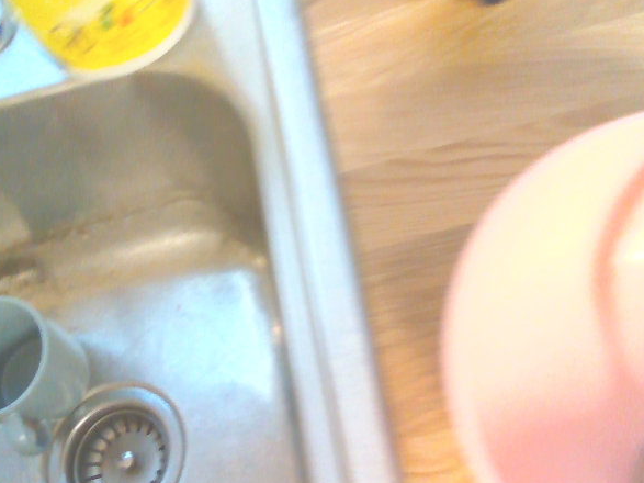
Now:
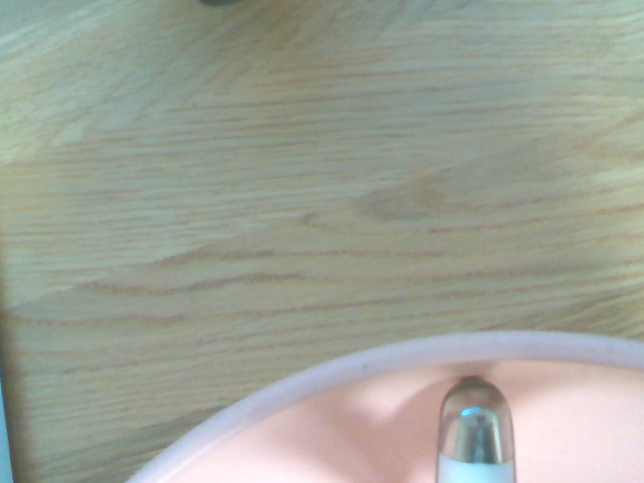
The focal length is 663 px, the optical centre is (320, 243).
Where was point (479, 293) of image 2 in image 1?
hidden
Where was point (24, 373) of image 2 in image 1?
[355, 206]
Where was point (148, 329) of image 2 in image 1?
[430, 184]
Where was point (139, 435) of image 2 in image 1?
[427, 238]
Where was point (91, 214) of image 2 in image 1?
[393, 123]
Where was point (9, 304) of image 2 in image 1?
[343, 170]
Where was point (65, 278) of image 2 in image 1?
[378, 156]
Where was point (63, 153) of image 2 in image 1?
[374, 90]
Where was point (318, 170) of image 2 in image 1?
[532, 101]
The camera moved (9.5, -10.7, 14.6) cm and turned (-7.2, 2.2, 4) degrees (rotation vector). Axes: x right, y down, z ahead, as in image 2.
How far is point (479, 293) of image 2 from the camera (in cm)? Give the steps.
Match in image 1: hidden, so can't triangulate
Estimated depth ≈ 19.2 cm
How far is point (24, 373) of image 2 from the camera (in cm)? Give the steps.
Match in image 1: (355, 206)
Lens distortion: small
Corrected for the turn = (355, 206) rotated by (7.2, -2.2, -4) degrees = (324, 120)
Parallax in x = 324 − 24 = 300 px
Pixels from centre = 324 − 320 = 4 px
Depth = (focal length × move right − pixels from centre × move ahead) ÷ parallax = (663 × 9.5 − 4 × 14.6) ÷ 300 = (6298.5 − 58.4) ÷ 300 = 6240.1 ÷ 300 = 20.8 cm
